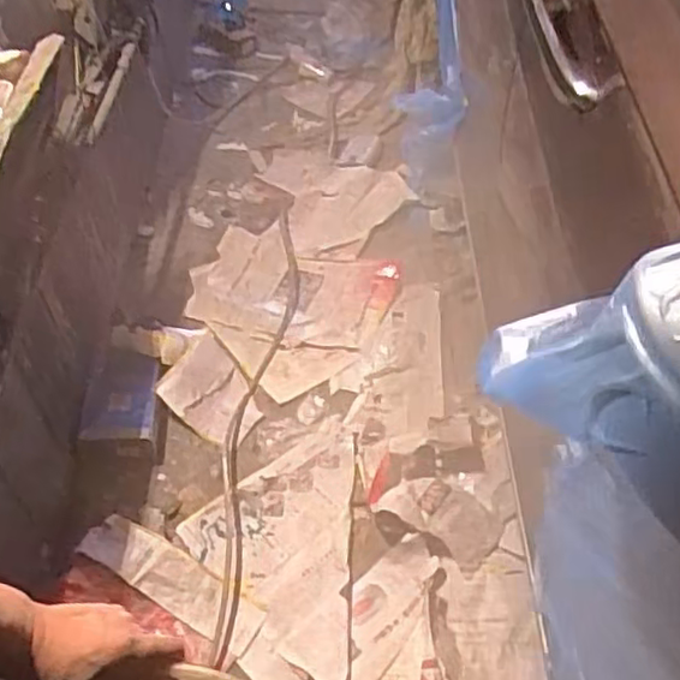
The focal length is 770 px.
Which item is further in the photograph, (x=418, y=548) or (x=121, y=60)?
(x=121, y=60)

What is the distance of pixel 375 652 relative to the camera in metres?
1.489

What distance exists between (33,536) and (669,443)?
1.470 meters

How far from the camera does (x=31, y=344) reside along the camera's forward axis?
1675 millimetres

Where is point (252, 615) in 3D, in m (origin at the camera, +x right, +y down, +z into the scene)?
(-0.177, 0.558, 1.541)

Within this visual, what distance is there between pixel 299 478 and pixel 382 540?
253 mm

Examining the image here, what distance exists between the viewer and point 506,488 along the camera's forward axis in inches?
63.46

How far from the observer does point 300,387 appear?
1.970 m

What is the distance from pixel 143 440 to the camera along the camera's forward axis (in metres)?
1.739

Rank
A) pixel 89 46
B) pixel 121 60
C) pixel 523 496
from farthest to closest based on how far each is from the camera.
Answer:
pixel 121 60
pixel 89 46
pixel 523 496

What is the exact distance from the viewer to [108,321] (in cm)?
182.2

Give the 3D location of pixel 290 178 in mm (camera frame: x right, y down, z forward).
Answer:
(-174, -558, 2692)

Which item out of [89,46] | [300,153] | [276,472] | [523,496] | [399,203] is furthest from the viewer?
[300,153]

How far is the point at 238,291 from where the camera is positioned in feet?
7.410

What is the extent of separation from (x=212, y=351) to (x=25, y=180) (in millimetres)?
637

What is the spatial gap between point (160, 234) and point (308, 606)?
1.360 meters

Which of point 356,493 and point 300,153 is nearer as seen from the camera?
point 356,493

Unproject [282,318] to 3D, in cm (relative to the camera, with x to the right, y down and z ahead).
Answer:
(-16.3, -5.9, 219.3)

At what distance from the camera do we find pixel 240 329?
214.9 centimetres

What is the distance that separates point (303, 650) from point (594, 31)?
3.898ft

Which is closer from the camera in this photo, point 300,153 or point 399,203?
point 399,203

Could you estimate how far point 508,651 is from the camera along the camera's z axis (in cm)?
147.2

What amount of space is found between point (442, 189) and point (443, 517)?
1.194m
